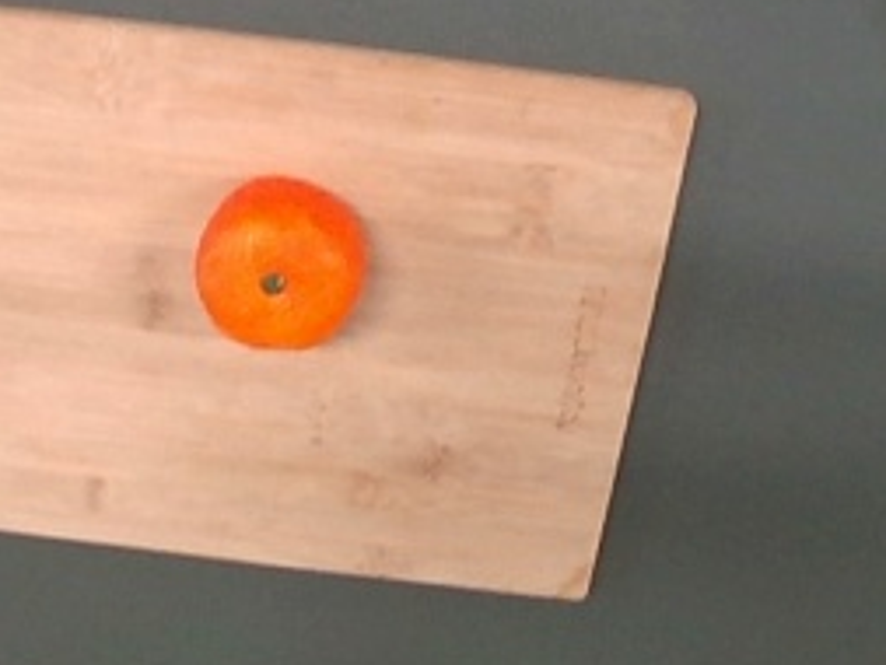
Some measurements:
If a camera held a short fixed distance away must tile images to capture a whole object, which of the orange at <281, 246> or the wooden cutting board at <435, 446> would need fewer tiles?
1: the wooden cutting board 2: the orange
=> 2: the orange
If the orange at <281, 246> were tagged 'large' and the wooden cutting board at <435, 446> tagged 'small', would the tags be wrong?
1: no 2: yes
=> 2: yes
